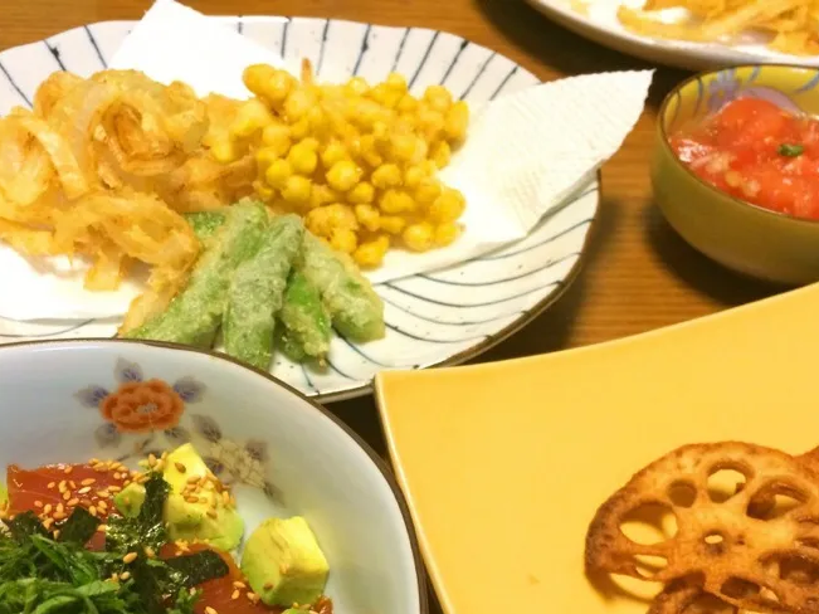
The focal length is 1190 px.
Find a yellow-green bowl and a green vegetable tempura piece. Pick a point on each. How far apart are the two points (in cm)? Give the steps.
Yellow-green bowl: at (785, 232), depth ≈ 39.2 cm
Green vegetable tempura piece: at (261, 293), depth ≈ 36.5 cm
Gap across the image ≈ 17.2 cm
Depth gap = 39.2 − 36.5 = 2.7 cm
Straight-line distance = √(gap across the image² + depth gap²) = √(17.2² + 2.7²) = 17.4 cm
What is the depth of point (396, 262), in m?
0.417
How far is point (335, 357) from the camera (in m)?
0.379
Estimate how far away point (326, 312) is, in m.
0.378
